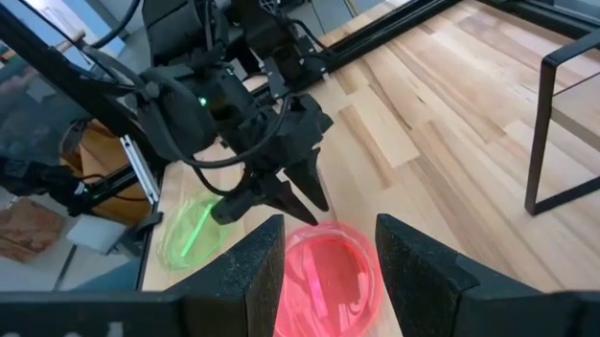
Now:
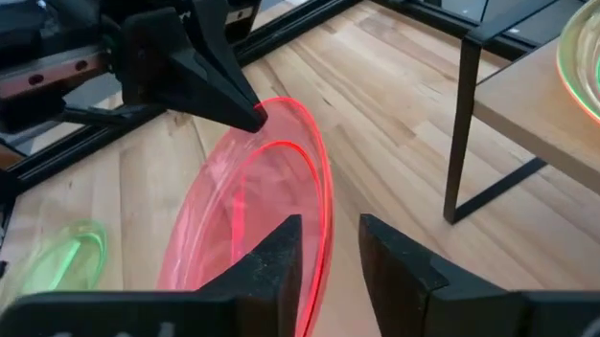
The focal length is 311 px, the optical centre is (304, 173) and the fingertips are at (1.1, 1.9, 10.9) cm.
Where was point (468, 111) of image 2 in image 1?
[546, 118]
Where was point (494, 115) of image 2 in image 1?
[570, 121]
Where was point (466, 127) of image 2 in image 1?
[544, 132]
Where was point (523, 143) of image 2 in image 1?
out of view
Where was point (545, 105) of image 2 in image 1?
out of view
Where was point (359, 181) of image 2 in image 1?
[446, 172]
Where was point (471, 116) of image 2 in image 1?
[548, 122]
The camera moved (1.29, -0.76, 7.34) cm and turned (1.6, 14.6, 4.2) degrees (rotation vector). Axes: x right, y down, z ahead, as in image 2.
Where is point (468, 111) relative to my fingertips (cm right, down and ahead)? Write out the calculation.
Same point in image 1: (546, 118)
Lens distortion: small
Without the rotation = (546, 118) rotated by (-1.6, -14.6, -4.2) degrees = (434, 122)
Parallax in x = 434 - 468 = -34 px
Pixels from centre = 434 - 304 = 130 px
Depth = (focal length * move right - pixels from centre * move ahead) / parallax = (311 * 1.29 - 130 * 7.34) / (-34) = (401.19 - 954.2) / (-34) = -553.01 / (-34) = 16.3 cm
Right of the camera = (x - centre x) * depth / focal length = (468 - 304) * 16.3 / 311 = 8.6 cm
Down from the camera = (y - centre y) * depth / focal length = (111 - 173) * 16.3 / 311 = -3.2 cm
Offset = (right, down, depth) - fingertips = (8.6, -3.2, 16.3) - (1.1, 1.9, 10.9) = (7.5, -5.1, 5.4) cm
Between the fingers? no
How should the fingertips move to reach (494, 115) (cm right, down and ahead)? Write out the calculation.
Same point in image 1: (570, 121)
Lens distortion: small
Without the rotation = (570, 121) rotated by (-1.6, -14.6, -4.2) degrees = (451, 124)
Parallax in x = 451 - 494 = -43 px
Pixels from centre = 451 - 304 = 147 px
Depth = (focal length * move right - pixels from centre * move ahead) / parallax = (311 * 1.29 - 147 * 7.34) / (-43) = (401.19 - 1078.98) / (-43) = -677.79 / (-43) = 15.8 cm
Right of the camera = (x - centre x) * depth / focal length = (494 - 304) * 15.8 / 311 = 9.7 cm
Down from the camera = (y - centre y) * depth / focal length = (115 - 173) * 15.8 / 311 = -2.9 cm
Offset = (right, down, depth) - fingertips = (9.7, -2.9, 15.8) - (1.1, 1.9, 10.9) = (8.6, -4.8, 4.9) cm
Between the fingers? no
